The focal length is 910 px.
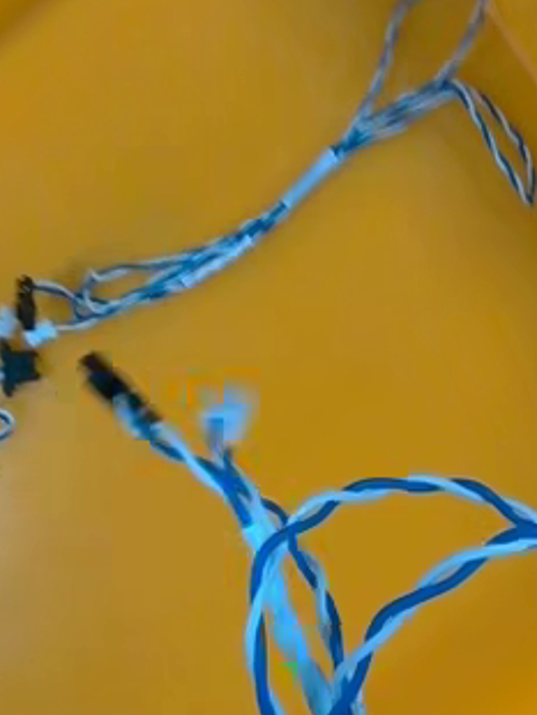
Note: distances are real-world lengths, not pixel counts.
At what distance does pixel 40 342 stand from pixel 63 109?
0.07 metres

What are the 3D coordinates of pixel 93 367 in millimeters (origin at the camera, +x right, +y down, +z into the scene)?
(-50, 3, 269)

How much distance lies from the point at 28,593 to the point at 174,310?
0.10 meters

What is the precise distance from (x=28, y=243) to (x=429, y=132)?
0.387ft

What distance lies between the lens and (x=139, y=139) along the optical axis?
0.27 m

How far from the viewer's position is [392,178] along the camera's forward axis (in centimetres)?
26.4

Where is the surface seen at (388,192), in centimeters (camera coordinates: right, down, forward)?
(3.5, -4.7, 26.4)

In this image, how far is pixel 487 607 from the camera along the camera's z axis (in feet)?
0.89

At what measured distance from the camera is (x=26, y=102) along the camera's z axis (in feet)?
0.87

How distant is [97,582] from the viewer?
274 mm

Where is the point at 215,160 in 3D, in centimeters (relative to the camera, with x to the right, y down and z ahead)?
(-1.4, -5.5, 26.5)

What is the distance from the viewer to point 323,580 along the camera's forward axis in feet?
0.88

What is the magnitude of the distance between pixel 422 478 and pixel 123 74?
0.468 ft

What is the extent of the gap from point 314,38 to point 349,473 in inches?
4.89

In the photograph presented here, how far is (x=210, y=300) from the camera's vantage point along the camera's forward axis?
0.27m

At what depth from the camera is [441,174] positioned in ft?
0.86

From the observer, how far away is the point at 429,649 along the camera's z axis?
10.73 inches

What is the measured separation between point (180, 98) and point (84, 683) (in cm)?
17.5
